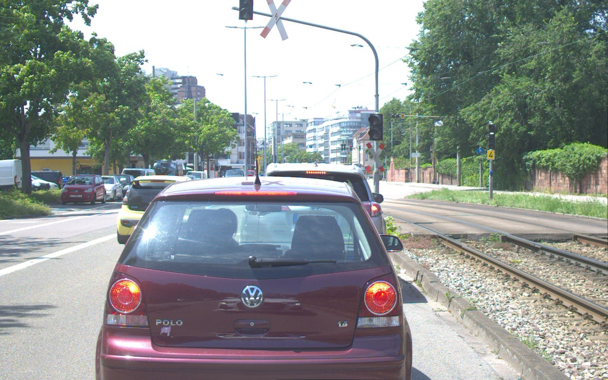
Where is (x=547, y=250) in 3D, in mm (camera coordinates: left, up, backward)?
(-4734, -1239, -20897)

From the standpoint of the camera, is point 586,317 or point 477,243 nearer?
point 586,317

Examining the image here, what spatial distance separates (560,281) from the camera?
1555cm

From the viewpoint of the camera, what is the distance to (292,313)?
5201 mm

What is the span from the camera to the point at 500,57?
234 feet

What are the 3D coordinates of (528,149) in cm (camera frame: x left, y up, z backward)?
(-1428, 227, -6847)

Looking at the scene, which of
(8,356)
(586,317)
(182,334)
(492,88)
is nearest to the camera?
(182,334)

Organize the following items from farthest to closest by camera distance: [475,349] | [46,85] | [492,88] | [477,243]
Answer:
[492,88]
[46,85]
[477,243]
[475,349]

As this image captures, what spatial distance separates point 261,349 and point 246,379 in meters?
0.16

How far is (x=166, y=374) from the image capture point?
16.9ft

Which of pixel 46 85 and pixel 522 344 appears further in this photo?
pixel 46 85

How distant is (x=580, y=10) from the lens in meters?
71.1

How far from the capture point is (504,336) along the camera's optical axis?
9515 millimetres

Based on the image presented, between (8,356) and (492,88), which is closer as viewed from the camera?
(8,356)

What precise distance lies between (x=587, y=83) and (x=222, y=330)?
6406 centimetres

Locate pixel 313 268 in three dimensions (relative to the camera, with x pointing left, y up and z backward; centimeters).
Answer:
(-5, -39, -523)

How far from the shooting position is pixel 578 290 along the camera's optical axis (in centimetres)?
1445

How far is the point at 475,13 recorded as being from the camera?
247 feet

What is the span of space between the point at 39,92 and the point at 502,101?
3177 centimetres

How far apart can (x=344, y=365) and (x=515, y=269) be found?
1152 centimetres

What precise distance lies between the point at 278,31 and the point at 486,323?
2052 centimetres

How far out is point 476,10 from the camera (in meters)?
78.1

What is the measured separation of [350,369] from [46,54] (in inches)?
1900
